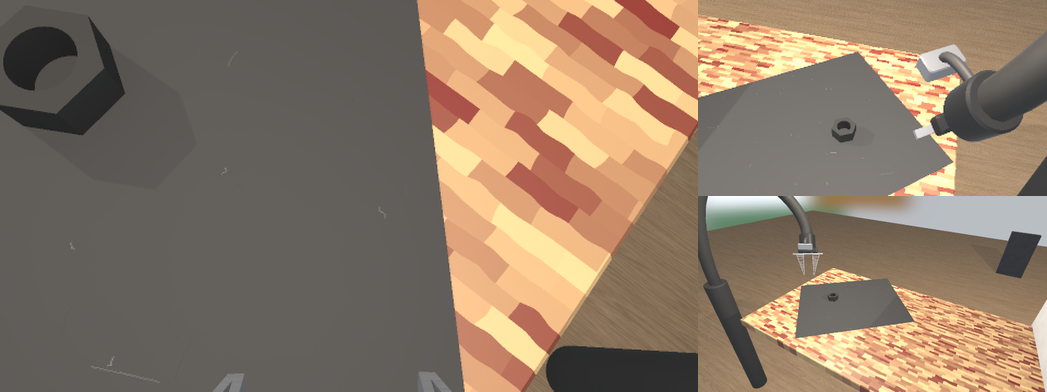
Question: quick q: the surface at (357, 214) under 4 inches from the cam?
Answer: no

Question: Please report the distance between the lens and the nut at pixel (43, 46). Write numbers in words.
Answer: eight inches

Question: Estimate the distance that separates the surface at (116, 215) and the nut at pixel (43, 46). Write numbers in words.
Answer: three inches

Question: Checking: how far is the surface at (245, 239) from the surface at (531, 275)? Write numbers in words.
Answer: four inches

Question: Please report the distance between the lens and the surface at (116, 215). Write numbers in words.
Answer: seven inches

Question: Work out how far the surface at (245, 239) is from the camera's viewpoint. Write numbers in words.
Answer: seven inches

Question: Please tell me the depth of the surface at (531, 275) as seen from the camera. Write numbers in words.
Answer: eight inches

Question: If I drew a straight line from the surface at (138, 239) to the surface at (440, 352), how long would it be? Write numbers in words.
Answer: five inches

